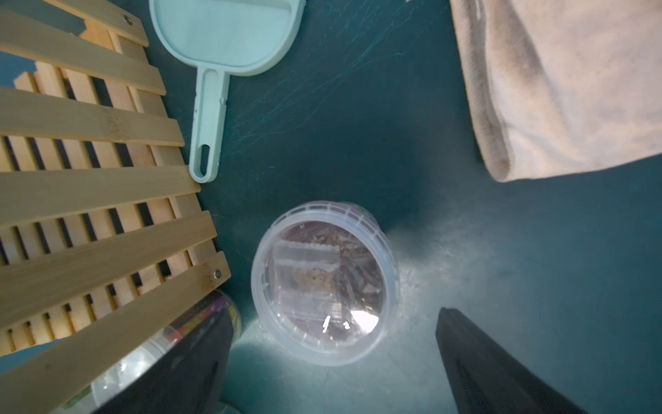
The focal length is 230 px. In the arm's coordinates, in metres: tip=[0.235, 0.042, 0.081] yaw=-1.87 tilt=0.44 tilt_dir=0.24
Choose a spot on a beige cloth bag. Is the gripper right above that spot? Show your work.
Beige cloth bag: pixel (562, 63)
Going straight down, the gripper lands at: (356, 260)
Error right in the picture ≈ 0.108 m
Error up in the picture ≈ 0.113 m
Picture right, in the arm's axes = (cos(yaw), sin(yaw)) = (cos(-1.87), sin(-1.87)) = (-0.295, -0.956)
Picture up, in the arm's axes = (-sin(yaw), cos(yaw)) = (0.956, -0.295)
Move = error right * picture right + error up * picture up = 0.108 * (-0.295, -0.956) + 0.113 * (0.956, -0.295) = (0.076, -0.137) m
Target = tip + move = (0.235, 0.042) + (0.076, -0.137) = (0.311, -0.095) m
Distance to move = sqrt(0.076^2 + (-0.137)^2) = 0.157 m
Lined up (within 0.02 m)? 0.157 >= 0.02, so no
